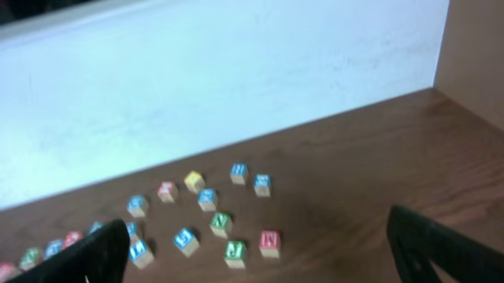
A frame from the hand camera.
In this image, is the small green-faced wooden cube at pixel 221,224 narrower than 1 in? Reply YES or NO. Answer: NO
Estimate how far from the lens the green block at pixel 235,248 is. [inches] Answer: about 16.5 in
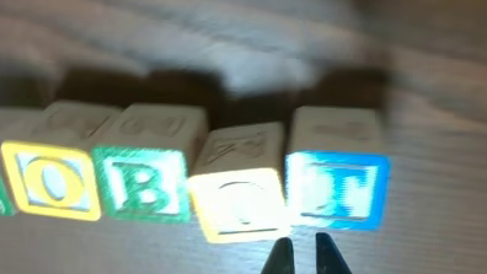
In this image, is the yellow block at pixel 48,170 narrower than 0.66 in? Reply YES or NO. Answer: NO
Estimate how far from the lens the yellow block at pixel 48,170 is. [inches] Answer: about 5.1 in
